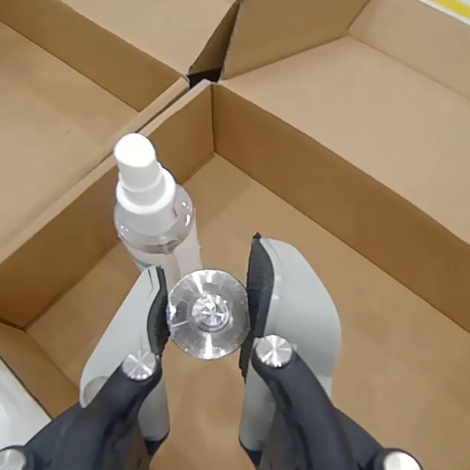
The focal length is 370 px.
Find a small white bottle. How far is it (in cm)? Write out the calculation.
Pixel: (152, 212)
Edge pixels: (117, 231), (183, 189)
Span in the image = sqrt((183 - 117)^2 + (231 - 189)^2) = 78 px
Real span ≈ 3.6 cm
Distance from the camera = focal length * real span / span in the image = 370 * 3.6 / 78 = 17.1 cm
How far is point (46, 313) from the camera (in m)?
0.256
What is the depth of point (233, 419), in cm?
22.6
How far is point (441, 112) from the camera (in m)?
0.294
